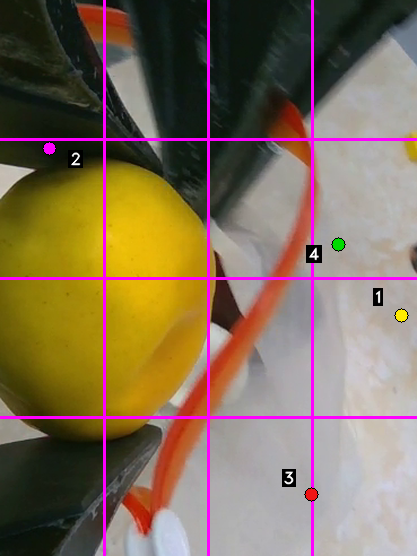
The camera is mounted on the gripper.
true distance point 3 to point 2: 0.292 m
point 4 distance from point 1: 0.080 m
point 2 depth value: 0.114 m
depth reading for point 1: 0.406 m
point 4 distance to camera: 0.409 m
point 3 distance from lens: 0.321 m
